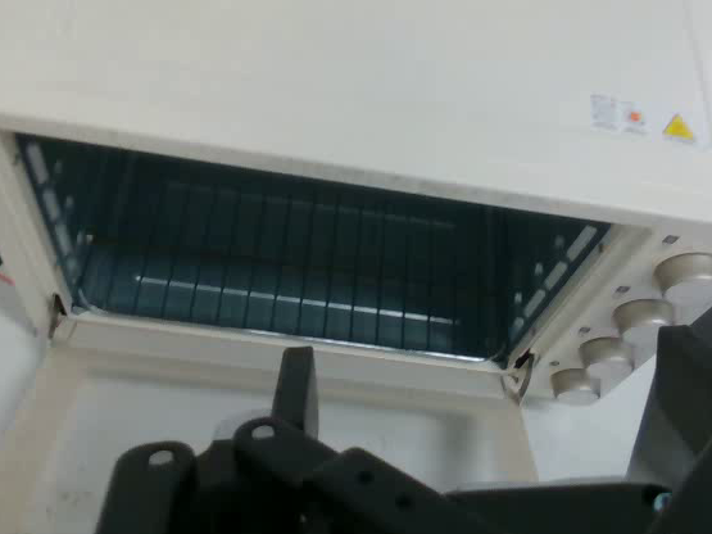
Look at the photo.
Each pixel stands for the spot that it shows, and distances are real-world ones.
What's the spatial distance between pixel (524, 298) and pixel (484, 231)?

It's about 0.110 m.

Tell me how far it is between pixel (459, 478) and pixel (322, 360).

Approximately 0.143 m.

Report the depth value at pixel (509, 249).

0.680 m.

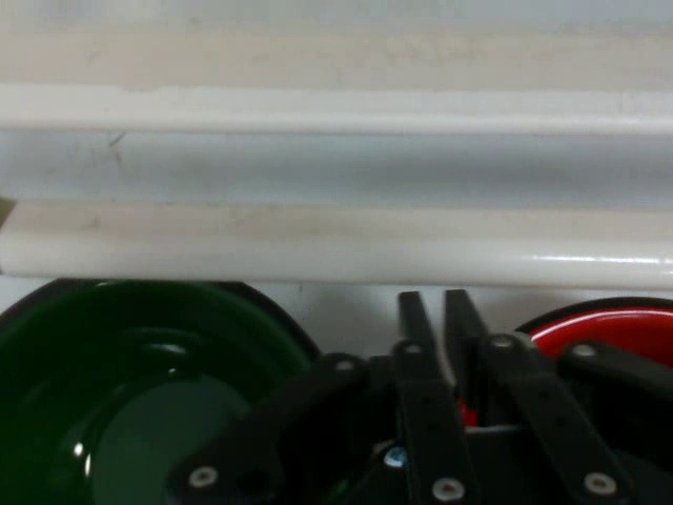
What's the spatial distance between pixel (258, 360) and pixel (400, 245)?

It's about 0.096 m.

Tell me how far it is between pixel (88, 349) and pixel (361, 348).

Approximately 0.121 m.

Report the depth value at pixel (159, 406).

0.269 m.

